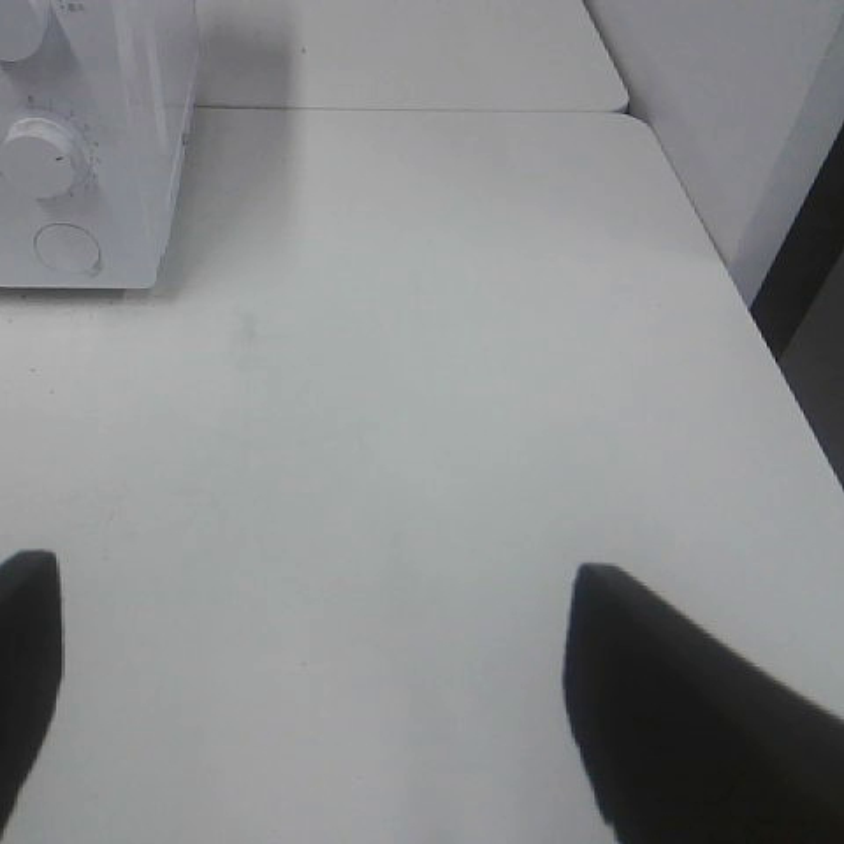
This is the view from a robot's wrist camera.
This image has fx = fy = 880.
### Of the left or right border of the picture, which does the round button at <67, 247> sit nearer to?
left

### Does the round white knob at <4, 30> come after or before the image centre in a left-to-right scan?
before

